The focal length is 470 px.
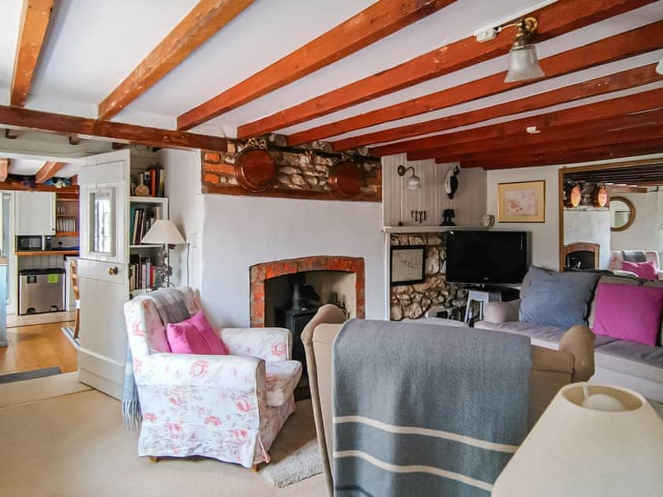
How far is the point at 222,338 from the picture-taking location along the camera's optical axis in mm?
3246

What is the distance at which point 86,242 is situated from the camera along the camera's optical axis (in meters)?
4.09

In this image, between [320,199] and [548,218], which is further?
[548,218]

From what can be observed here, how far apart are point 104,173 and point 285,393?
2.43 metres

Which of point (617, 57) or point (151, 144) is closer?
point (617, 57)

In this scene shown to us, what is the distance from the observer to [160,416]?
2629 mm

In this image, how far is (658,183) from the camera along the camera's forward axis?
14.7 ft

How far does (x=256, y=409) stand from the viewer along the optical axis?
2500 millimetres

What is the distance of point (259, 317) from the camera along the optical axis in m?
3.81

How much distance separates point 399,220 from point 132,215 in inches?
100

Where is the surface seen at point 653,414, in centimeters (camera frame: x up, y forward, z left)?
(-25, 71, -49)

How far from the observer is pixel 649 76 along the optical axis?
2283 mm

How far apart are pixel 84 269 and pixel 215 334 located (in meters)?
1.72

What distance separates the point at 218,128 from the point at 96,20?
1772 mm

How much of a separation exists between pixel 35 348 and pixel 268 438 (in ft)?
12.9

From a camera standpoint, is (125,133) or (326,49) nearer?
(326,49)

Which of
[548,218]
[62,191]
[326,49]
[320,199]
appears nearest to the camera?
[326,49]

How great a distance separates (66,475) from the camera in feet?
8.33

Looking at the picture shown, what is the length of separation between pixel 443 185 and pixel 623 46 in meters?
3.30

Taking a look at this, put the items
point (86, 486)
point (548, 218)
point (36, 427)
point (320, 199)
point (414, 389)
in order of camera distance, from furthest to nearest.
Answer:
point (548, 218), point (320, 199), point (36, 427), point (86, 486), point (414, 389)

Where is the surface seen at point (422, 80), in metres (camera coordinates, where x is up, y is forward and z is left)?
(0.81, 2.26, -0.44)

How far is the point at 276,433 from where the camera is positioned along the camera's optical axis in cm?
285

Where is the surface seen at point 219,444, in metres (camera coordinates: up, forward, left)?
(-1.08, 2.58, 0.62)
